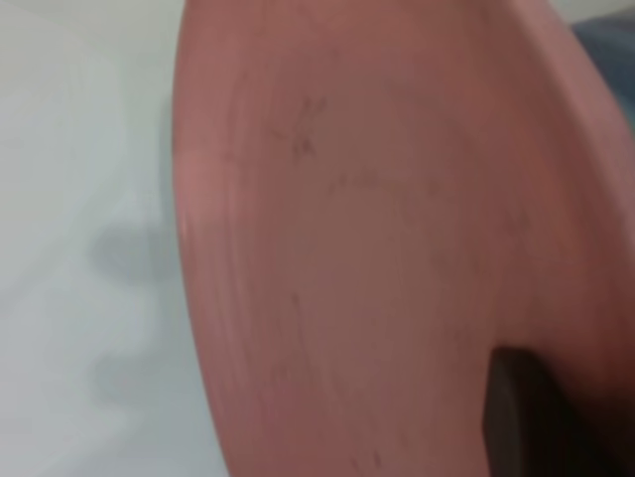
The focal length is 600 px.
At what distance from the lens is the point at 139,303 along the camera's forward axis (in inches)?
13.01

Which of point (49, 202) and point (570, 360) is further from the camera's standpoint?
point (49, 202)

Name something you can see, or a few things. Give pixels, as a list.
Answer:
- pink plate [377, 229]

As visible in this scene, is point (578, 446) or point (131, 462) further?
point (131, 462)

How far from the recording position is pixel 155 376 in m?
0.33

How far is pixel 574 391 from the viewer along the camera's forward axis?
10.9cm

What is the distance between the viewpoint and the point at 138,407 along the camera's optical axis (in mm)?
331

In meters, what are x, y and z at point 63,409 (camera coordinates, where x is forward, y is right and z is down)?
(0.319, -0.130, 0.087)

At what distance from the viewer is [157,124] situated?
1.090 ft

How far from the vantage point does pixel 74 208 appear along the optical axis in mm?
320

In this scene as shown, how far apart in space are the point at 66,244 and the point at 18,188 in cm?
3.7

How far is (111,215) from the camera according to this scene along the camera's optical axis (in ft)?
1.07

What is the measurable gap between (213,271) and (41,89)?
0.450 ft

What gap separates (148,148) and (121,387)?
0.13 metres

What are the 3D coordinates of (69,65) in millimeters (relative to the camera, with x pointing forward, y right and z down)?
(318, -126, -93)

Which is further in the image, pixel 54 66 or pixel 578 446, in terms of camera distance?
pixel 54 66

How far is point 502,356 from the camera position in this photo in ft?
0.39

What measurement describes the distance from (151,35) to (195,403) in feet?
0.67
